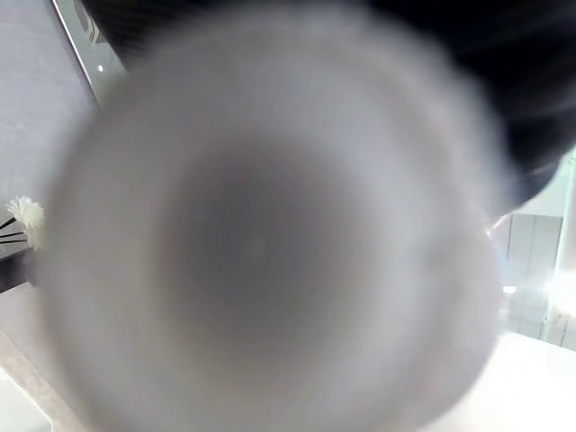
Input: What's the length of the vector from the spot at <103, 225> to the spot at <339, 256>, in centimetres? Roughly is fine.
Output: 9 centimetres
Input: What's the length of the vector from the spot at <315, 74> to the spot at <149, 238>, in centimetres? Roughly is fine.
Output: 8 centimetres
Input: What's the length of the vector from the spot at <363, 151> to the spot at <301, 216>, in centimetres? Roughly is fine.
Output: 3 centimetres
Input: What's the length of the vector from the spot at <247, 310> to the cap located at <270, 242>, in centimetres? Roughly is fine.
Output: 8 centimetres
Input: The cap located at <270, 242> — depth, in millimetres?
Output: 94 millimetres
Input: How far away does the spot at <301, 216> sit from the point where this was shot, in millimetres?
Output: 92 millimetres
